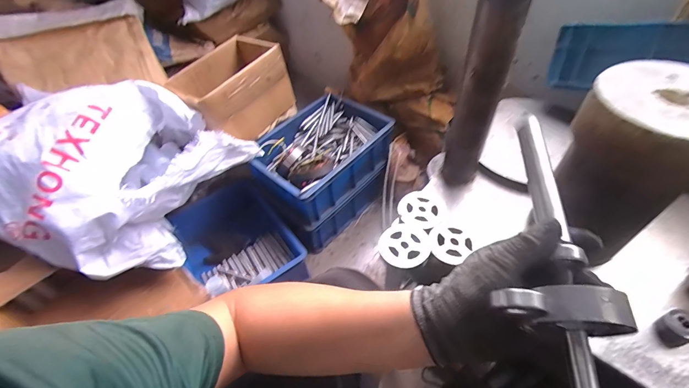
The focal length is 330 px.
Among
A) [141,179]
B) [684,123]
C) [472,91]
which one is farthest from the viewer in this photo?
[141,179]

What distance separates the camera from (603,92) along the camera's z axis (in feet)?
1.22

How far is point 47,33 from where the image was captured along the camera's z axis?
1.11 m

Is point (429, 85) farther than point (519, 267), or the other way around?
point (429, 85)

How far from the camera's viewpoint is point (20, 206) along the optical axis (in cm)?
76.1

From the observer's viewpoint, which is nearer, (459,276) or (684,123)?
(459,276)

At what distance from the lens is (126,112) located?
840 millimetres

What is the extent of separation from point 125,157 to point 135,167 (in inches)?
1.90

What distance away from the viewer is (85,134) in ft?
2.56

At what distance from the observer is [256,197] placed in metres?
1.12

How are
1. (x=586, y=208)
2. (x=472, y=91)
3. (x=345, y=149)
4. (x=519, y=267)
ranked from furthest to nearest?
(x=345, y=149), (x=472, y=91), (x=586, y=208), (x=519, y=267)

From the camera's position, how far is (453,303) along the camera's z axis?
27.1 cm

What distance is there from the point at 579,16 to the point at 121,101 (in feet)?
3.98

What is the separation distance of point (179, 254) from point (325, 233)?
16.59 inches

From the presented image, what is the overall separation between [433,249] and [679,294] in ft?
1.16

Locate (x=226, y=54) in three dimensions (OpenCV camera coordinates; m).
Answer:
(-0.379, -0.446, 1.044)

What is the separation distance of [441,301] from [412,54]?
98.7 centimetres

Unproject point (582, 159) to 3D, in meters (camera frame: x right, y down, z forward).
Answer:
(0.301, -0.043, 0.410)

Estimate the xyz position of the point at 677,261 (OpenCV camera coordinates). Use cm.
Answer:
(51.1, 10.3, 49.9)

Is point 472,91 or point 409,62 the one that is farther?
point 409,62

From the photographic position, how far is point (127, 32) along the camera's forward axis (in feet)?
4.30

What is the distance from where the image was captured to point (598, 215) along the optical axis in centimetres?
42.2

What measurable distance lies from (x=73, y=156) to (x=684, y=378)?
1152 mm
